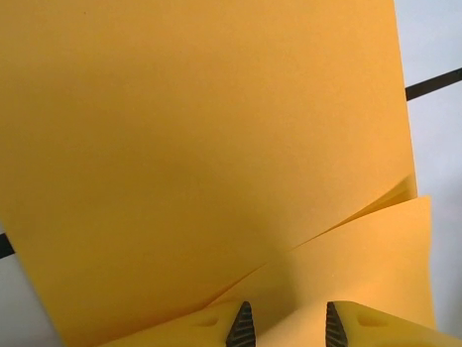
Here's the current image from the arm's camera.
- Would moving the gripper 2 centimetres in its pointing direction leave it still before the paper seen at x=187, y=108?
- no
- Looking through the gripper camera, what's the vertical distance between the gripper's aim line and the paper seen at x=187, y=108? In centimetres, please.
- 4.9 centimetres up in the wrist view.
- left or right of the gripper, the paper seen at x=187, y=108?
- Confirmed: left.
